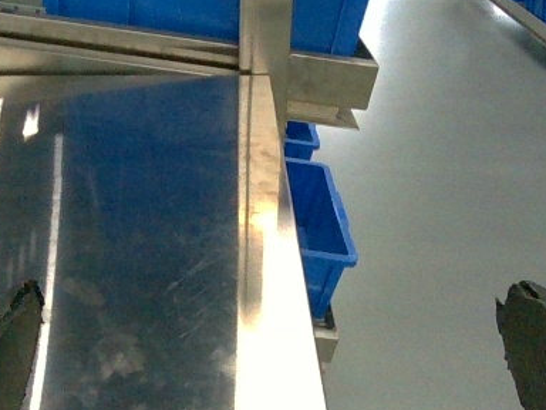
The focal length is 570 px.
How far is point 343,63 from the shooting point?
0.792m

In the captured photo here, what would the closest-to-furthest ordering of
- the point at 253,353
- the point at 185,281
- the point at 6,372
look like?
the point at 6,372 < the point at 253,353 < the point at 185,281

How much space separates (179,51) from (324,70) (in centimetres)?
20.2

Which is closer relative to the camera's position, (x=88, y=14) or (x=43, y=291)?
(x=43, y=291)

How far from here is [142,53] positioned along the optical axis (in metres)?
0.753

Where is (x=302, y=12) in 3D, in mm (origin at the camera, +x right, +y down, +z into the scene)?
(40, -266, 779)

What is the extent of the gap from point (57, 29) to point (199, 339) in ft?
1.786

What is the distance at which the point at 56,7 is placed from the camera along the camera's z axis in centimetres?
76.5

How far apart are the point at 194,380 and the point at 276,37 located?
487 millimetres

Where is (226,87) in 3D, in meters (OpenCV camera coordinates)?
(-0.058, -0.146, 0.701)

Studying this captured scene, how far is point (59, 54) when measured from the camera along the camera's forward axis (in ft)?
2.332

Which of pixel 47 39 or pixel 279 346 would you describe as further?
pixel 47 39

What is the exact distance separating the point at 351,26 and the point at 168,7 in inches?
10.06

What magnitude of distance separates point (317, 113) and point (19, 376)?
0.782 m

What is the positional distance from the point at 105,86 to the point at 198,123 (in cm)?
15.5

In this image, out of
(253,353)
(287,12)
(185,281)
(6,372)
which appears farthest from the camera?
(287,12)

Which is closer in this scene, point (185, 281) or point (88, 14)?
point (185, 281)

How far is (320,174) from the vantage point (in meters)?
1.359

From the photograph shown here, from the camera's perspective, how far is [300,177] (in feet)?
4.504

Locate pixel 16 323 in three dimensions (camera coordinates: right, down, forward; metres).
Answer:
(-0.041, 0.019, 0.090)

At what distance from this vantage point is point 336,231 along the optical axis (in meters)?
1.225

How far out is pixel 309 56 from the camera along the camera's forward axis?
0.787m

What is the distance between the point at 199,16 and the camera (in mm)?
775
